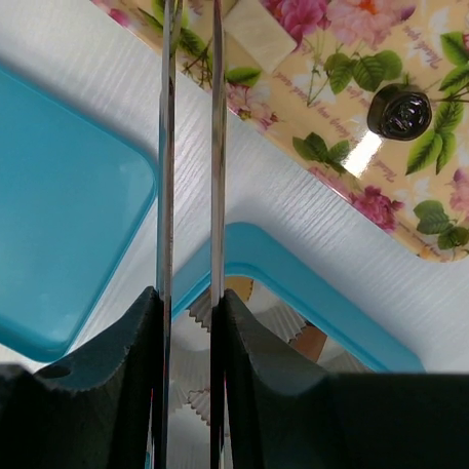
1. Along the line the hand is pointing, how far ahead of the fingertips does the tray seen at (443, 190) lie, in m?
0.085 m
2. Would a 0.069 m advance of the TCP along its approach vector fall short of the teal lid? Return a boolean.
true
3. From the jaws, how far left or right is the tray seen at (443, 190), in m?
right: 0.139 m
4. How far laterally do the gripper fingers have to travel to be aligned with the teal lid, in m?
left: 0.121 m
